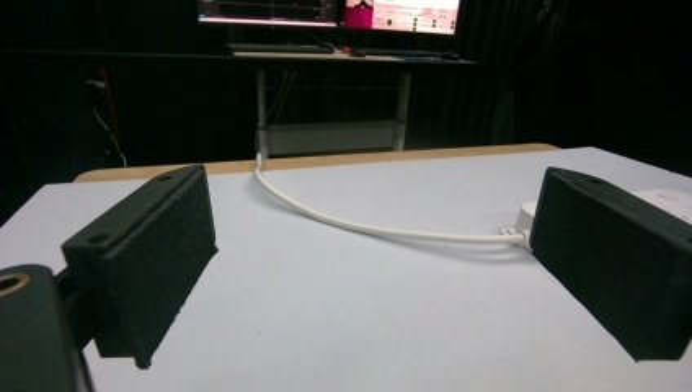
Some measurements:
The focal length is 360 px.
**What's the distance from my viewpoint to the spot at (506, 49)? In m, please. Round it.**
~2.25 meters

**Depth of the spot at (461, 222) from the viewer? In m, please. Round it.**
~0.35 meters

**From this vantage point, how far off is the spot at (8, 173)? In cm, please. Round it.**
~112 centimeters

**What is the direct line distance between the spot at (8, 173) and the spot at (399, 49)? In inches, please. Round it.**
~68 inches

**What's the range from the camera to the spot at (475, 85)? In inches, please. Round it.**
~86 inches

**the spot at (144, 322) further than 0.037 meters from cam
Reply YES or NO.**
YES

